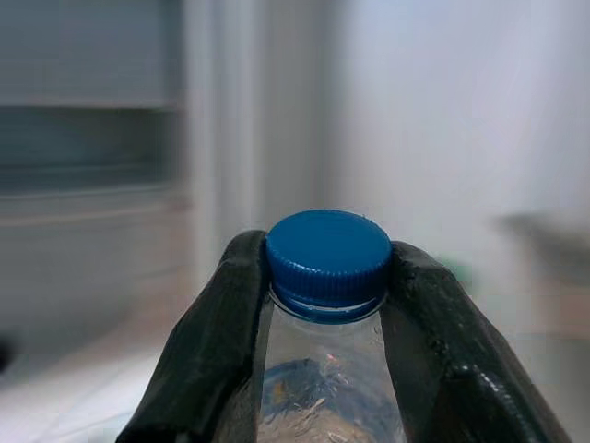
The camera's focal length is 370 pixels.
* **the blue cap distance from viewpoint:** 7.9 centimeters
* **camera-to-point column 216, row 290 distance:** 6.8 centimeters
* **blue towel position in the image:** no blue towel in this image
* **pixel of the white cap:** not in frame
